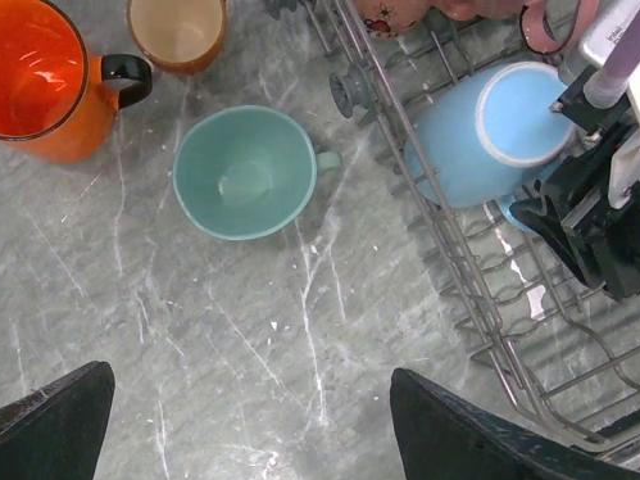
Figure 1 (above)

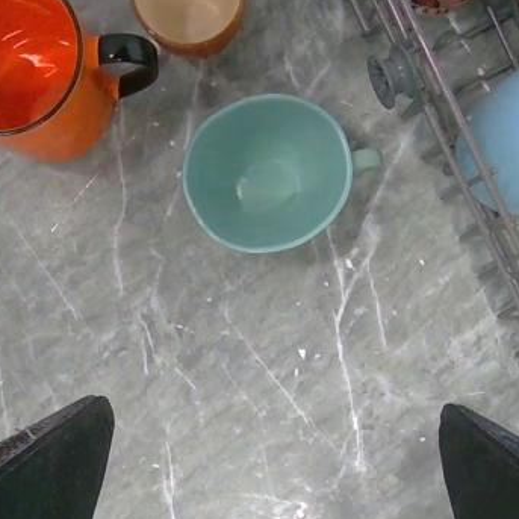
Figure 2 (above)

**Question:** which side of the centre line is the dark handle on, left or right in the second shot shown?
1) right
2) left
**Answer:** 2

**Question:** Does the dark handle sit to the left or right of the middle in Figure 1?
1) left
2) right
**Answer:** 1

